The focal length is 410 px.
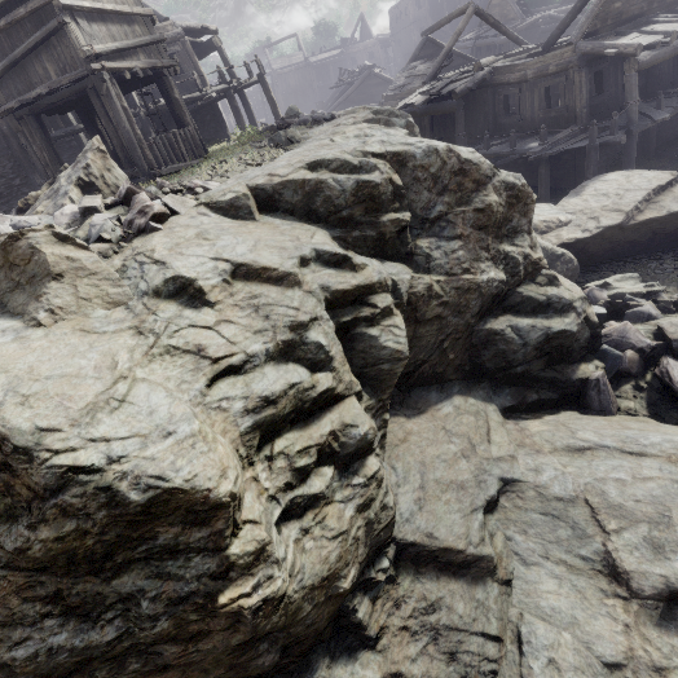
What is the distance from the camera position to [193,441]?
119 inches

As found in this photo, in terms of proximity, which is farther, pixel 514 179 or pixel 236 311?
pixel 514 179

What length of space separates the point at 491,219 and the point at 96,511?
772 centimetres

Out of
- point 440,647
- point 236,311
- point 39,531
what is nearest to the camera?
point 39,531

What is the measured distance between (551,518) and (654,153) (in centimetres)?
2315

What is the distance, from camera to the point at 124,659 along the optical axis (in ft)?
10.2

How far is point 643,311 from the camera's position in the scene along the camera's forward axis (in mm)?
10334

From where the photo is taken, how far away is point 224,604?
3003mm

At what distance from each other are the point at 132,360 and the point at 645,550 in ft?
21.4

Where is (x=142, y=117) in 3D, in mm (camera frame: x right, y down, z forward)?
(-8585, -9621, 18244)

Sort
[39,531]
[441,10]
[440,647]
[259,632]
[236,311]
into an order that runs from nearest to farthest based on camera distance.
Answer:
1. [39,531]
2. [259,632]
3. [236,311]
4. [440,647]
5. [441,10]

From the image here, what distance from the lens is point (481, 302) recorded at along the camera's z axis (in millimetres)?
7958

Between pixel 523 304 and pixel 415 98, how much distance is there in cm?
1960

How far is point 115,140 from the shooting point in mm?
11511

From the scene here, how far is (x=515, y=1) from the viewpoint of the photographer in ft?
140

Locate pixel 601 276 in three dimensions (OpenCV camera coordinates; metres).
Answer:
(8.46, -1.99, 13.86)

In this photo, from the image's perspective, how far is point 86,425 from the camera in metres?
2.76

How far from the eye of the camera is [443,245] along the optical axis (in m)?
7.54

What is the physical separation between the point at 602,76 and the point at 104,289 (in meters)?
23.0

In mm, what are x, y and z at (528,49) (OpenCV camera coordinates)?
(11291, -17245, 26140)

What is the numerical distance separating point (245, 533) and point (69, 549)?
3.97ft

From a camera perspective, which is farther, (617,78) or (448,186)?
(617,78)
